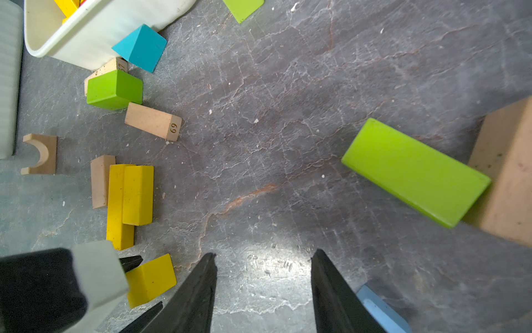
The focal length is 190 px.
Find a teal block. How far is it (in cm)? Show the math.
Location: (141, 47)
Endpoints: (130, 62), (153, 30)
Span in pixels = √((153 - 130)² + (62 - 30)²) = 39 px
Actual span ≈ 4.1 cm
Distance = focal length × actual span / span in pixels = 190 × 4.1 / 39 = 20.0 cm
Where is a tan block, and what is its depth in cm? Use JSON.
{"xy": [152, 120], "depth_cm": 20.1}
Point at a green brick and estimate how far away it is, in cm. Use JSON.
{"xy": [435, 183], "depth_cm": 9.3}
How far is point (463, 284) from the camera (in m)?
0.108
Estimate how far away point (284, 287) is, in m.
0.149
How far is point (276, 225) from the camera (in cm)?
15.4
